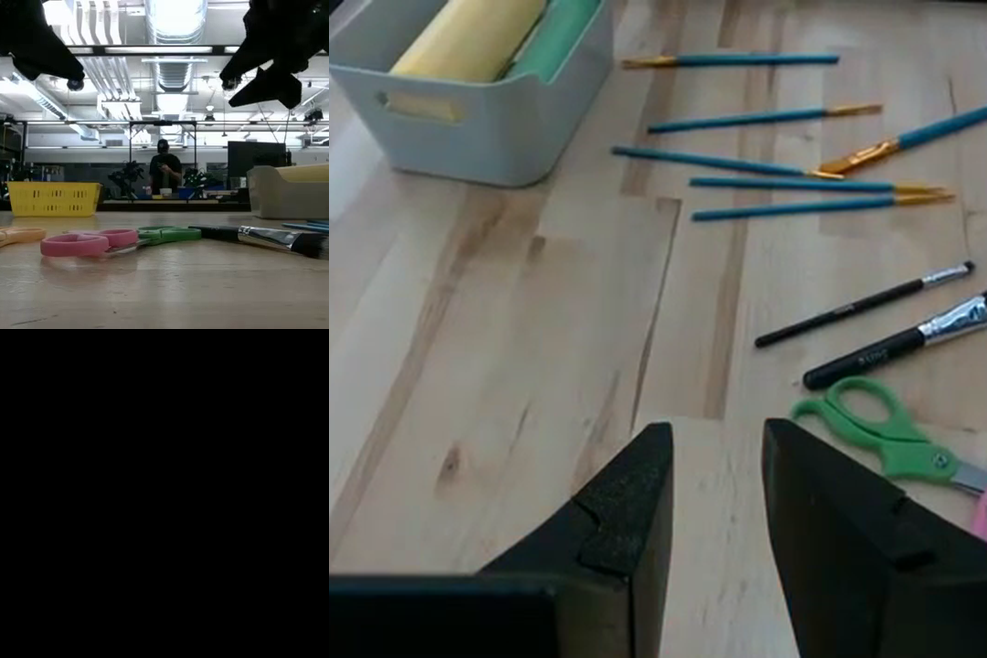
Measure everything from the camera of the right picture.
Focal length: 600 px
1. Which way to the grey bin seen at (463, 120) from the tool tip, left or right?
Horizontally, the grey bin seen at (463, 120) is offset from the gripper to the left.
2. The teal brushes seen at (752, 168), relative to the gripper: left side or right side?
To grasp the teal brushes seen at (752, 168), the jaws have to slide right.
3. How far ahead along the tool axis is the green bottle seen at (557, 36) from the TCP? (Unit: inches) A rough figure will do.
The fingertips would draw even with the green bottle seen at (557, 36) after a forward move of 14 in.
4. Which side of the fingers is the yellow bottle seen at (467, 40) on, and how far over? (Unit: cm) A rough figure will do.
The left/right gap between the gripper fingers and the yellow bottle seen at (467, 40) measures 13 cm to the left.
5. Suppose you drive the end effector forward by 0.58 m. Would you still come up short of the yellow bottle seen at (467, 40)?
no
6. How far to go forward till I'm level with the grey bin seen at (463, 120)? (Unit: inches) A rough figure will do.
Moving straight along its axis, the tool tip reaches the level of the grey bin seen at (463, 120) after 11 in.
